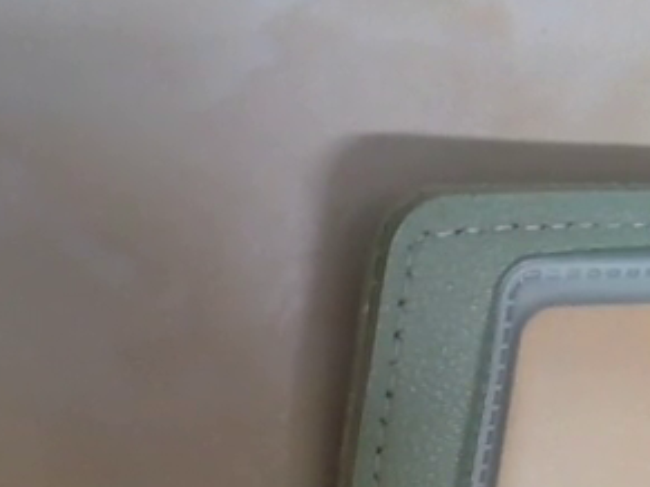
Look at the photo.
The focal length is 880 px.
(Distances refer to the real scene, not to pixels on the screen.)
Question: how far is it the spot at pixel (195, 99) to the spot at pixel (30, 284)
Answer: 0.8in

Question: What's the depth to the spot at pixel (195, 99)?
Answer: 2.9in

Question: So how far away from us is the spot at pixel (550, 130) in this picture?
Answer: 3.4in

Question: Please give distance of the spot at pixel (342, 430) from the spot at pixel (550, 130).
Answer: 1.4in

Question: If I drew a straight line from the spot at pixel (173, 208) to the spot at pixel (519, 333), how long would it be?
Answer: 1.5in

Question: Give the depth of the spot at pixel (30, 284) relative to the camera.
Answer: 2.9in

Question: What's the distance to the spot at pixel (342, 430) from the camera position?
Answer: 3.4in

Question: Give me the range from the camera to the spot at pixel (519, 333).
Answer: 3.5in

